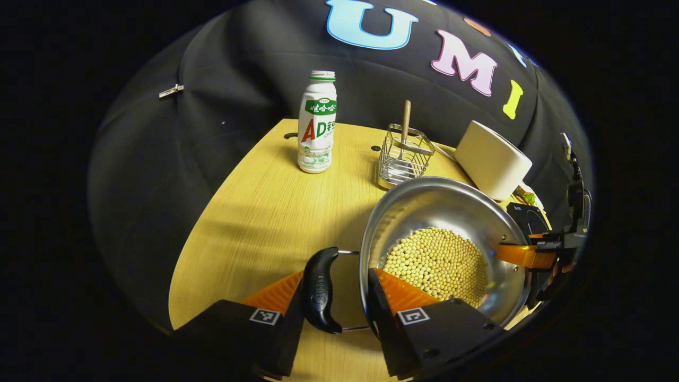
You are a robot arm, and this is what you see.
Of the pair pixel (318, 276) and pixel (285, 163), the one farther out is pixel (285, 163).
Of the pair pixel (423, 184) and pixel (456, 152), the one farther out is pixel (456, 152).
Of the pair pixel (444, 309) and pixel (312, 104), the one farther out is pixel (312, 104).
Seen from the camera, pixel (334, 243) lies at a depth of 8.0 inches.
The distance separating pixel (444, 309) and pixel (285, 163) is roughly 12.9 inches.
Straight-line distance, pixel (456, 152) to pixel (318, 276): 23.0 inches.
